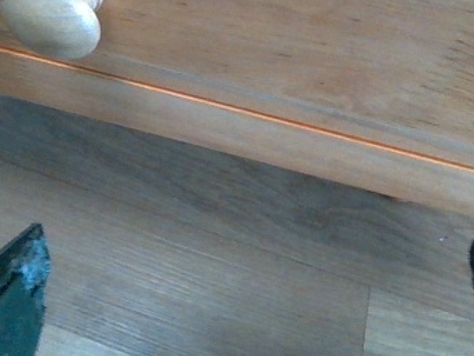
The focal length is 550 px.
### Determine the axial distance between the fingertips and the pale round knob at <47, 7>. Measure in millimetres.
Roughly 51 millimetres

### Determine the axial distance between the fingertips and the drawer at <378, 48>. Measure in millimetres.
Roughly 52 millimetres

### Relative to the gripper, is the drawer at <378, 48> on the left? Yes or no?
No

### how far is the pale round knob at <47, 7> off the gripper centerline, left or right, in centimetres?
4.6 centimetres to the left

